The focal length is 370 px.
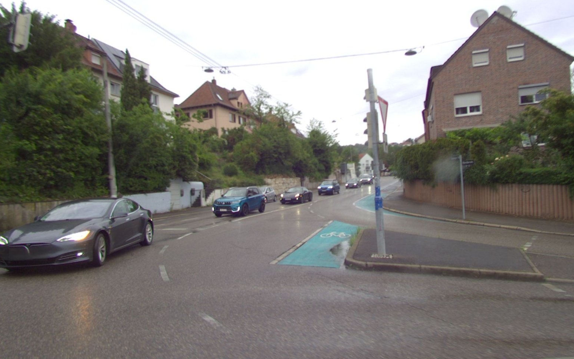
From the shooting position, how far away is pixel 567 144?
1612cm

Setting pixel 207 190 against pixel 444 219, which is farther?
pixel 207 190

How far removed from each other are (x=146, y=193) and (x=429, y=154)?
18.6m

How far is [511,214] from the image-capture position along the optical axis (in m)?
18.9

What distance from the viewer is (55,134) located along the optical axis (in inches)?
747

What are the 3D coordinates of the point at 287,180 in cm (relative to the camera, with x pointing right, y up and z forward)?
(3, -10, 5264)

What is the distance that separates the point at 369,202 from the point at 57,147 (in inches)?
1017

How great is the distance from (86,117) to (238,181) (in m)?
19.8

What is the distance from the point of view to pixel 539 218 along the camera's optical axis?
17.7 metres

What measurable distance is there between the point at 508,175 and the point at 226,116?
1703 inches

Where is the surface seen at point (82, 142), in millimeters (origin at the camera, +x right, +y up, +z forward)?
(-11077, 1935, 20061)

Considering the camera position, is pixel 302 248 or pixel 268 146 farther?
pixel 268 146

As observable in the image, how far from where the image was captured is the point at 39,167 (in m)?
18.1

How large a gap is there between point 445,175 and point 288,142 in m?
31.2

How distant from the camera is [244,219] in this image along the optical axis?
20.1 m

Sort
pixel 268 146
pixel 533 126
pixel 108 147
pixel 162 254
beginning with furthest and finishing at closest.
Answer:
1. pixel 268 146
2. pixel 108 147
3. pixel 533 126
4. pixel 162 254

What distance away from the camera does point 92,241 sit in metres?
7.98

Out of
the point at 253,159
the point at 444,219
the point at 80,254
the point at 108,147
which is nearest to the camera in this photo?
the point at 80,254

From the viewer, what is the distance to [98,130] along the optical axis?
21.0m

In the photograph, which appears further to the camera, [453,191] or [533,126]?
[453,191]

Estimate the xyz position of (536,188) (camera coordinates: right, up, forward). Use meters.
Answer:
(12.00, -0.43, 17.79)

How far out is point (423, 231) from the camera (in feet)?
53.1

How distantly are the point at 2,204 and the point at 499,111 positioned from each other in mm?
29992
